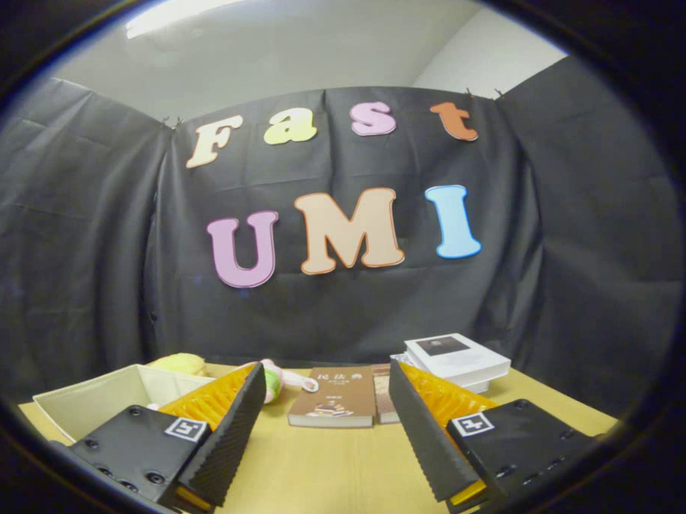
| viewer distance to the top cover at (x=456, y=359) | 459 millimeters |
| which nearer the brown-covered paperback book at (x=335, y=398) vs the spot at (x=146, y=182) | the brown-covered paperback book at (x=335, y=398) |
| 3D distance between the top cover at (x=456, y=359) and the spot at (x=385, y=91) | 1347 millimeters |
